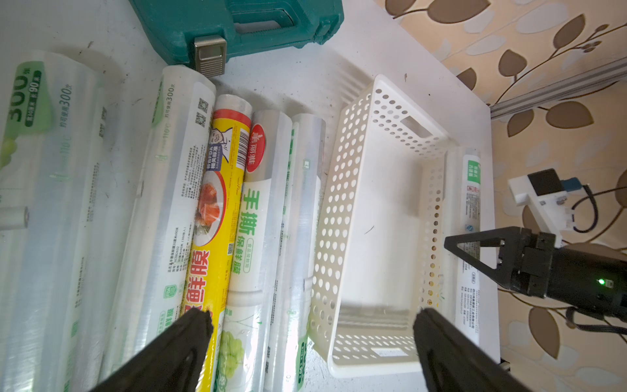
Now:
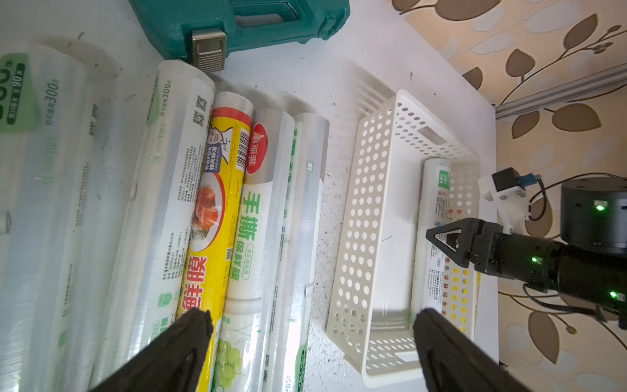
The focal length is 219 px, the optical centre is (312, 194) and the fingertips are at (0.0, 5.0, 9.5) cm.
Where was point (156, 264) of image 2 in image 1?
[161, 257]
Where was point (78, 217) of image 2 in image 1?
[89, 214]
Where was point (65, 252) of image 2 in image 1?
[77, 246]
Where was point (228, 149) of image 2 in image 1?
[228, 148]
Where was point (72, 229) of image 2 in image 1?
[83, 225]
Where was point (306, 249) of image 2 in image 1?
[304, 244]
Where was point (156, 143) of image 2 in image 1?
[161, 143]
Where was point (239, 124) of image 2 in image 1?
[239, 124]
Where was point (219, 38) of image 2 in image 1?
[220, 44]
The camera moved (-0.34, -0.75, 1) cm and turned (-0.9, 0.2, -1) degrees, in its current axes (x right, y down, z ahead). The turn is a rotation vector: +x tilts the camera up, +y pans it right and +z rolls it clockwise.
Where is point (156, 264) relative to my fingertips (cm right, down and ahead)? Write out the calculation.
Match in image 1: (161, 257)
Lens distortion: small
Without the rotation = (161, 257) rotated by (0.9, -0.2, 1) degrees = (159, 251)
Shift in y = 251 - 264 = -13 px
Pixels from centre = 251 - 194 = 57 px
Depth = (focal length * move down - pixels from centre * move ahead) / shift = (219 * (-0.75) - 57 * 1) / (-13) = (-164.25 - 57) / (-13) = -221.25 / (-13) = 17.0 cm
Right of the camera ~ -12.2 cm
Down from the camera ~ 5.1 cm
Offset = (right, down, depth) - fingertips = (-12.2, 5.1, 17.0) - (0.0, 5.0, 9.5) = (-12.2, 0.1, 7.5) cm
Is that point where the fingertips would close? no
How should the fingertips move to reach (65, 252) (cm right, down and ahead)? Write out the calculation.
Match in image 1: (77, 246)
Lens distortion: small, but non-square pixels can throw off triangulation
Depth by eye ~ 15.1 cm
Right of the camera ~ -17.2 cm
Down from the camera ~ 3.7 cm
Offset = (right, down, depth) - fingertips = (-17.2, 3.7, 15.1) - (0.0, 5.0, 9.5) = (-17.2, -1.3, 5.6) cm
Is that point where the fingertips would close? no
